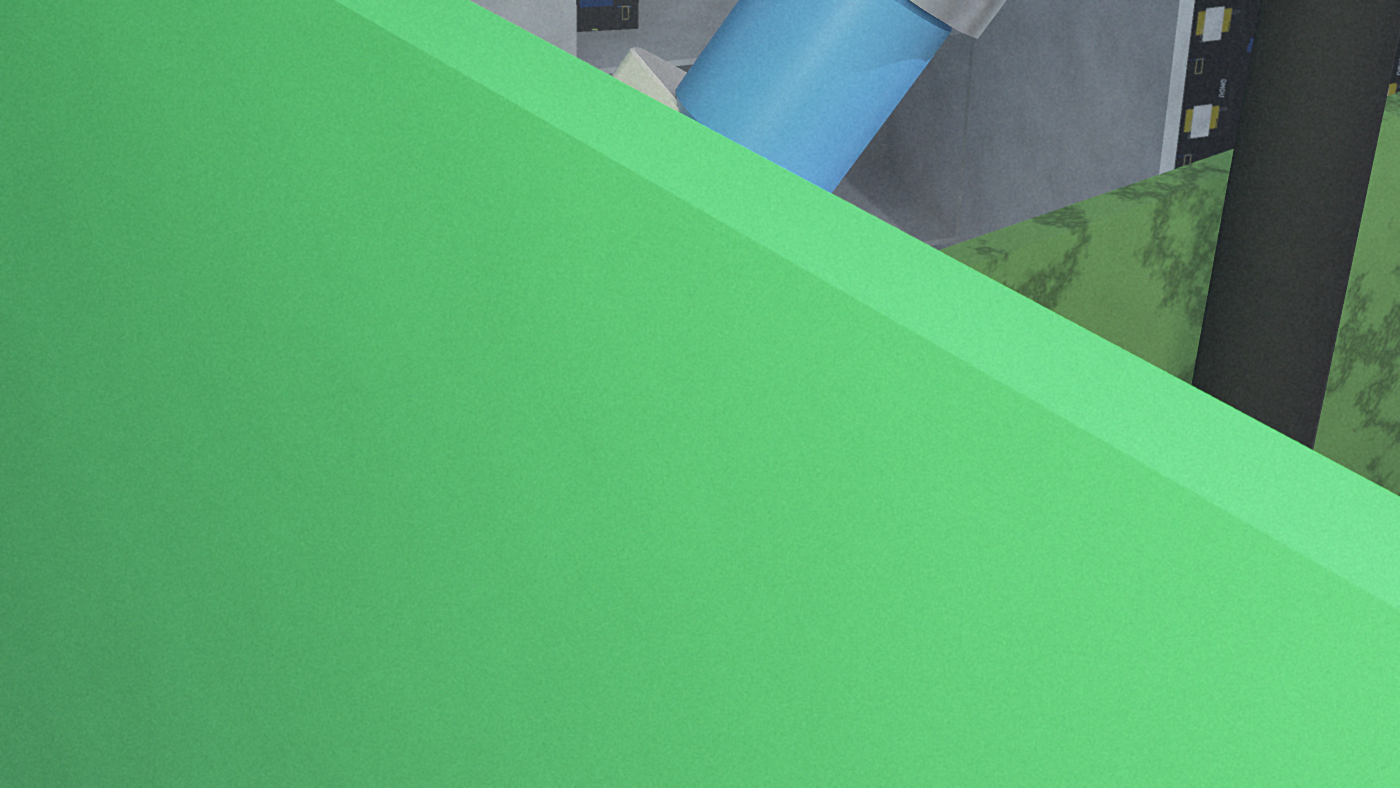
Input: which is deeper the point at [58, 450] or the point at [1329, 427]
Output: point at [1329, 427]
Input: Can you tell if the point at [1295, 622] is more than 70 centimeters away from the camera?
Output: no
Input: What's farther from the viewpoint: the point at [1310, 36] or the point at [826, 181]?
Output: point at [1310, 36]
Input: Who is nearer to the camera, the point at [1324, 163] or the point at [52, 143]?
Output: point at [52, 143]
